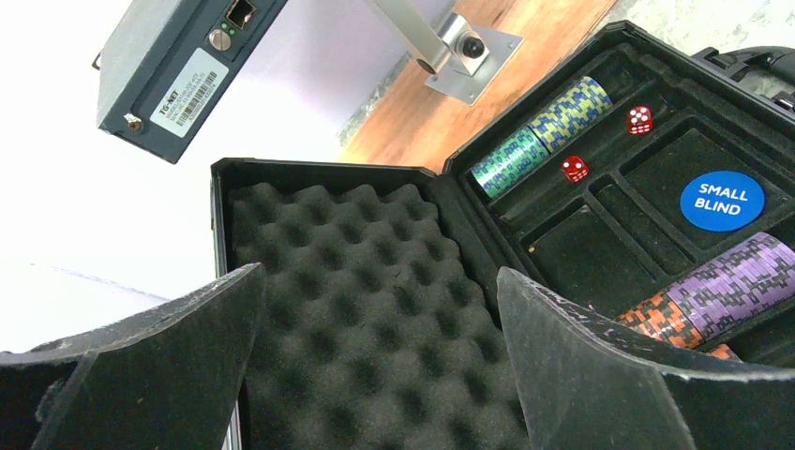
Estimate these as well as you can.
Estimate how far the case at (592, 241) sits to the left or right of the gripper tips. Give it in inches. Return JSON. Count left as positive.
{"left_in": -6.8}
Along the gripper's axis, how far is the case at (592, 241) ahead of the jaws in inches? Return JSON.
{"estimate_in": 5.1}
